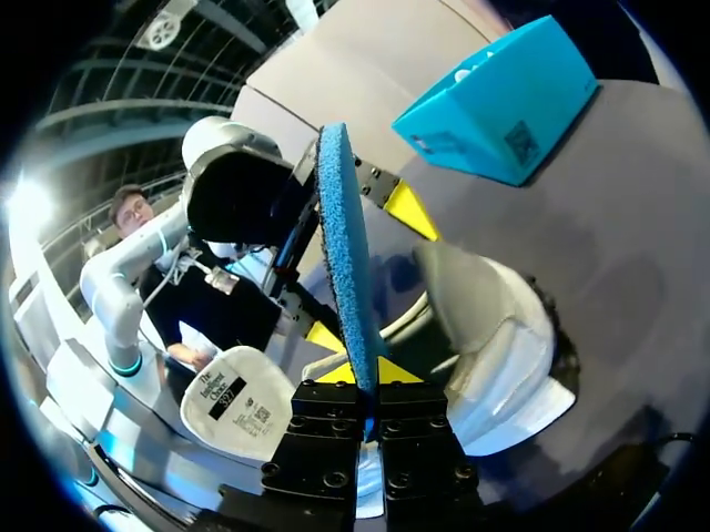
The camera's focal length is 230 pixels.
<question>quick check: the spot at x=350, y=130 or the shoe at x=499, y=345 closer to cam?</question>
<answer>The shoe at x=499, y=345 is closer to the camera.</answer>
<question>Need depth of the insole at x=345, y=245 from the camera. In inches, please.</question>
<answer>It's 2.5 inches away.</answer>
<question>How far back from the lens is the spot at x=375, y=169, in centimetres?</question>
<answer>Around 13.0 centimetres.</answer>
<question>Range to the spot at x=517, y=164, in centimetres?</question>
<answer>The depth is 21.0 centimetres.</answer>
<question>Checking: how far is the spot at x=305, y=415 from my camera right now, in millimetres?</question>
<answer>67 millimetres or so.</answer>
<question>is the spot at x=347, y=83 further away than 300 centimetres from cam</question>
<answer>no</answer>
